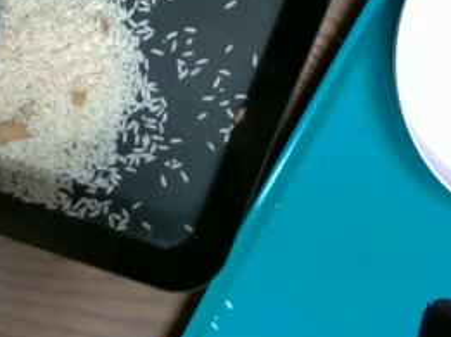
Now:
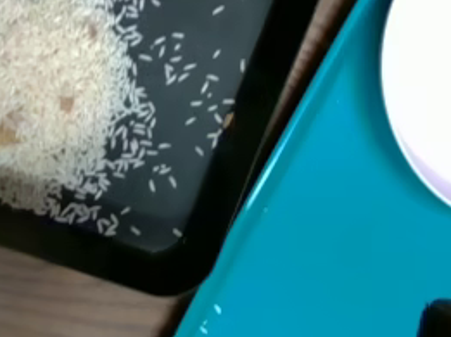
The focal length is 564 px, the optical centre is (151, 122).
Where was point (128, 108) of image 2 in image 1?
[140, 102]
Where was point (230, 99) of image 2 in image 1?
[242, 94]
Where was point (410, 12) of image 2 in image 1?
[425, 7]
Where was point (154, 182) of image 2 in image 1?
[165, 177]
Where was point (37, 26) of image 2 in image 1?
[49, 20]
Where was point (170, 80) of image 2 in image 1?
[182, 75]
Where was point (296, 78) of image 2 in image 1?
[309, 73]
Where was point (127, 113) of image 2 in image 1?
[138, 107]
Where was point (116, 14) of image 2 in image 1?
[128, 8]
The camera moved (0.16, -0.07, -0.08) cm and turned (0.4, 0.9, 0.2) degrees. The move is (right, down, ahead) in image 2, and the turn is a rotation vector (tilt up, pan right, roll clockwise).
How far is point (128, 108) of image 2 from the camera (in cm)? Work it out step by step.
Match in image 1: (140, 102)
Lens distortion: small
Corrected for the turn = (140, 102) rotated by (-0.4, -0.9, -0.2) degrees = (131, 106)
Parallax in x = 131 - 128 = 3 px, too small to triangulate
Depth ~ 30.0 cm
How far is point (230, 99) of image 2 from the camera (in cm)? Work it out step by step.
Match in image 1: (242, 94)
Lens distortion: small
Corrected for the turn = (242, 94) rotated by (-0.4, -0.9, -0.2) degrees = (233, 98)
Parallax in x = 233 - 230 = 3 px, too small to triangulate
Depth ~ 30.6 cm
